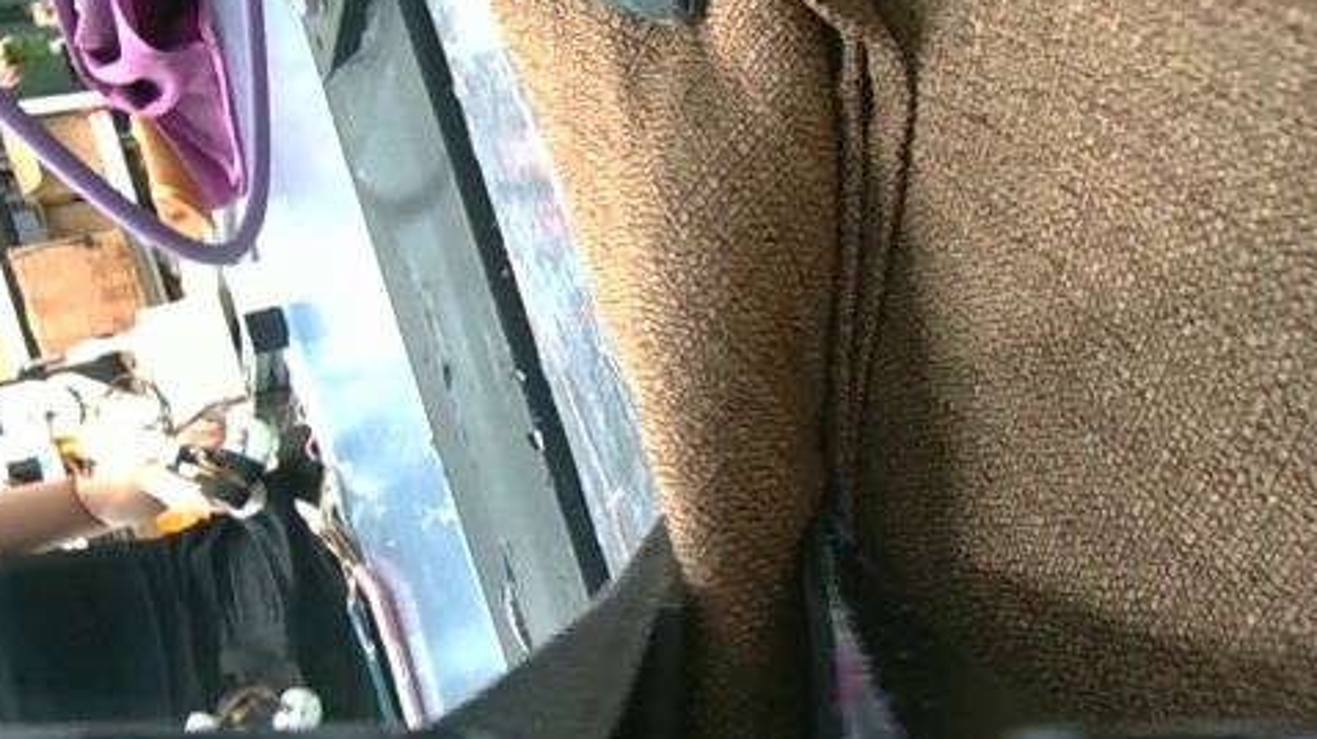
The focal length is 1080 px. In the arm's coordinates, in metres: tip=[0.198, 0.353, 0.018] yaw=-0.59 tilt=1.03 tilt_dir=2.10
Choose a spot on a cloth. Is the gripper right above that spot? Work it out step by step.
Cloth: at (1125, 199)
Spot straight below the gripper: (814, 510)
Offset right in the picture: about 0.046 m
Offset up in the picture: about 0.059 m
Picture right, in the arm's axes = (cos(yaw), sin(yaw)) = (cos(-0.59), sin(-0.59)) = (0.831, -0.556)
Picture up, in the arm's axes = (-sin(yaw), cos(yaw)) = (0.556, 0.831)
Move = offset right * picture right + offset up * picture up = 0.046 * (0.831, -0.556) + 0.059 * (0.556, 0.831) = (0.071, 0.023) m
Goal = tip + move = (0.198, 0.353) + (0.071, 0.023) = (0.269, 0.376) m
Distance to move = sqrt(0.071^2 + 0.023^2) = 0.075 m
Lined up (within 0.02 m)? 0.075 >= 0.02, so no
